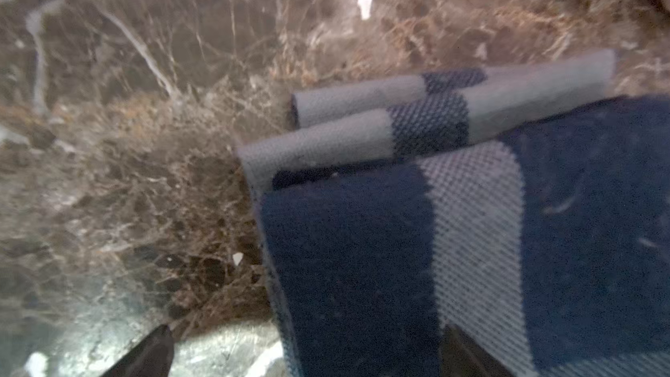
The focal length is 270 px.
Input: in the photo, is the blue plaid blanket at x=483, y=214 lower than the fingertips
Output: no
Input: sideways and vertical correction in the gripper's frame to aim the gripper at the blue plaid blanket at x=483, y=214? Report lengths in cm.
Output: 5.9 right, 4.0 up
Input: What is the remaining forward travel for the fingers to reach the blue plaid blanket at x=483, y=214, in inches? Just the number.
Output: 0.6
